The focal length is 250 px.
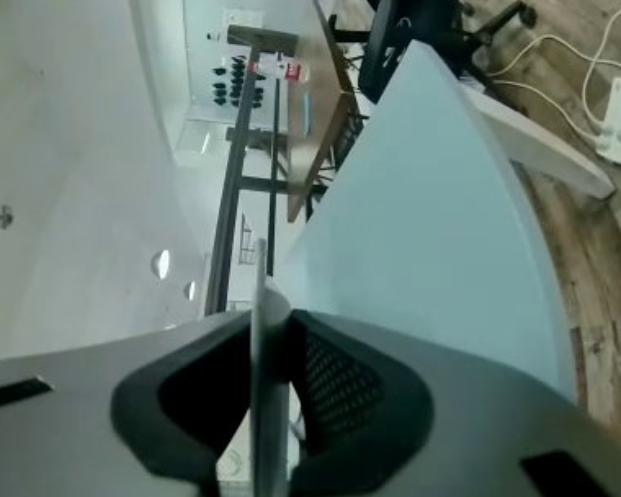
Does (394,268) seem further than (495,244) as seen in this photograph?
Yes

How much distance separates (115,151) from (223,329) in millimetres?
3747

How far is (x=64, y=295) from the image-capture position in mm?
2474

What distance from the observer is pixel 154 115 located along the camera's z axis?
215.8 centimetres

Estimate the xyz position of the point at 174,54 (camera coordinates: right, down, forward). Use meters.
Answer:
(-2.139, -2.982, 2.754)

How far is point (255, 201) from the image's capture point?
2.613m

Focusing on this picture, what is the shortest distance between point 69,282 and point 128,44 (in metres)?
3.139

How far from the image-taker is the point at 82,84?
160.4cm

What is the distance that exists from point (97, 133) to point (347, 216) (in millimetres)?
3543

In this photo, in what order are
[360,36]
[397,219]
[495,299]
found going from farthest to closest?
[360,36] → [397,219] → [495,299]

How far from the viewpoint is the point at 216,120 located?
3.970 m

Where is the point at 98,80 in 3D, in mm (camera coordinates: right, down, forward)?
(-2209, -1647, 1629)

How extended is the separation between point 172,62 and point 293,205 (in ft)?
12.991

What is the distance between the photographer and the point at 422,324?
20.2 centimetres

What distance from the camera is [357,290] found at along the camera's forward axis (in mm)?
324

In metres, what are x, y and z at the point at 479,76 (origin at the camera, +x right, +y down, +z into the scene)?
(0.639, -0.583, 0.672)

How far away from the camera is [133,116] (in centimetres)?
211.7

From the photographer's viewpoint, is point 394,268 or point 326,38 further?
point 326,38

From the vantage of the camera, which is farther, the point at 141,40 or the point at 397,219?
the point at 141,40

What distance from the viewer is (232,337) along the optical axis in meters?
0.089

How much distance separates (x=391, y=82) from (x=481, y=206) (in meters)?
0.188

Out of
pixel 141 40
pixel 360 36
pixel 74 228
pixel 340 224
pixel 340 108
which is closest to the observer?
pixel 340 224

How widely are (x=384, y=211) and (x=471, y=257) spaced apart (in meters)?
0.126
